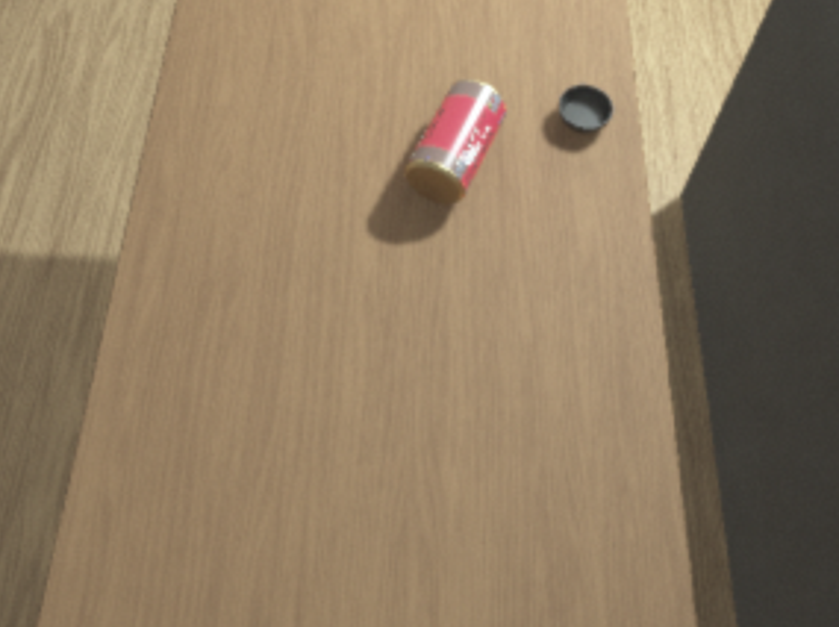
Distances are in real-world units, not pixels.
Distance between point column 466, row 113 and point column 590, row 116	0.162 m
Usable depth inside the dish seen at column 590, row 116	0.018 m
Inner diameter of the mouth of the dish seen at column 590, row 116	0.057 m
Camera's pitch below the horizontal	63 degrees
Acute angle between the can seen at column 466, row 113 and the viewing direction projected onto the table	21 degrees
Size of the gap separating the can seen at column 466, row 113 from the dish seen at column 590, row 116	0.062 m
